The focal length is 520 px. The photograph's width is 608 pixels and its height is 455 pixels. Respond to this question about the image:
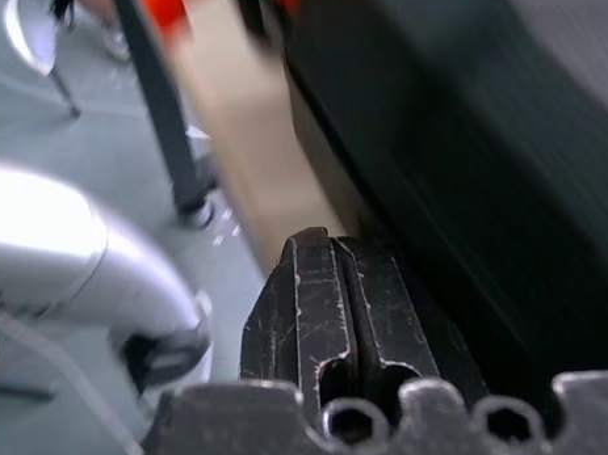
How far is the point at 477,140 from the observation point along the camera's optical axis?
0.071 metres

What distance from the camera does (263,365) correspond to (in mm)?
62

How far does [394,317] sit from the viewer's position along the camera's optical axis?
0.216 ft

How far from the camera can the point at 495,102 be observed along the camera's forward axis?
70mm

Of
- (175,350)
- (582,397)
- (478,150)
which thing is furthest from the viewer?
(175,350)

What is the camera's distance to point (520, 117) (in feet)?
0.223

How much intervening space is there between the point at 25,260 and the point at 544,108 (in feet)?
1.132

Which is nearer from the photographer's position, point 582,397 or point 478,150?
point 582,397

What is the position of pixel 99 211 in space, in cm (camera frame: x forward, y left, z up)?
(39.9, 15.8, 1.2)

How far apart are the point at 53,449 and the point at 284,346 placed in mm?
960

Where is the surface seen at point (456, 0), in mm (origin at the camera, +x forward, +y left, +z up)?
(76, -22, 33)

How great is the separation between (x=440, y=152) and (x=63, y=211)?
34.2 centimetres

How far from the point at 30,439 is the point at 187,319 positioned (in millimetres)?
558

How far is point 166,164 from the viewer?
0.832 m

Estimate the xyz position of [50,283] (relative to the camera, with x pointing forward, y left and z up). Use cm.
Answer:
(35.5, 17.5, -3.9)

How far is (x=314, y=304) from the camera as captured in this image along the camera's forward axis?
0.220ft

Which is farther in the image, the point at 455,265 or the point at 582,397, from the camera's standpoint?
the point at 455,265

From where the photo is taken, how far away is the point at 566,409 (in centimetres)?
5.0

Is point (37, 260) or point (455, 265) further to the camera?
point (37, 260)

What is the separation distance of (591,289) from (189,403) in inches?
1.97

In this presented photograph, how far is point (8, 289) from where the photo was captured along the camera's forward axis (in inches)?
13.35

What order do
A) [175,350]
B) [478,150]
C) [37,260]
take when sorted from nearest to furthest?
[478,150]
[37,260]
[175,350]
